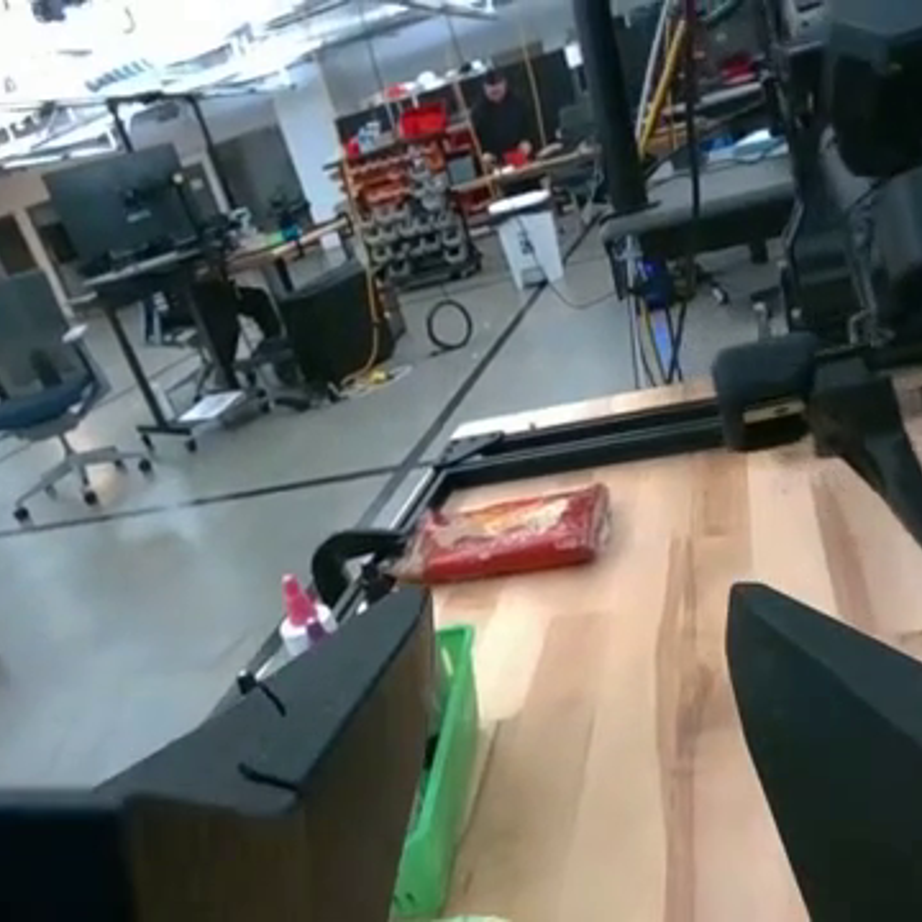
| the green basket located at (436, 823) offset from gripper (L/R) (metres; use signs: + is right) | -0.04 |
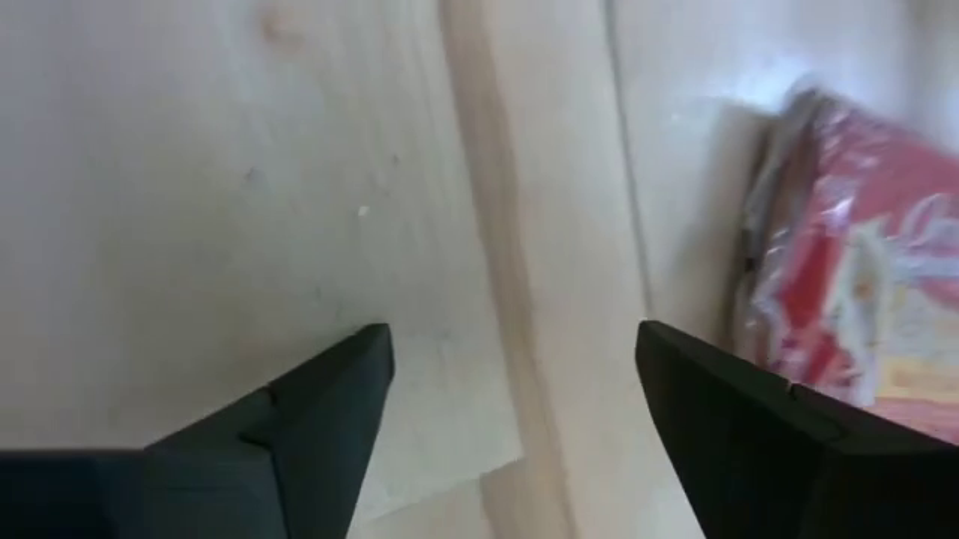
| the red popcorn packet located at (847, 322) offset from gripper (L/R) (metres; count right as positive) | +0.10 |
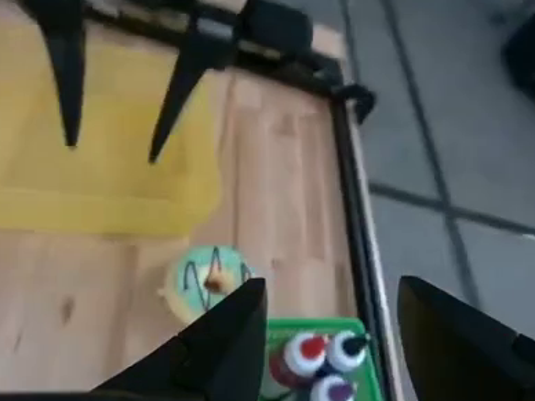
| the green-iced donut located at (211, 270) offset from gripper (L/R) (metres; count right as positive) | -0.09 |
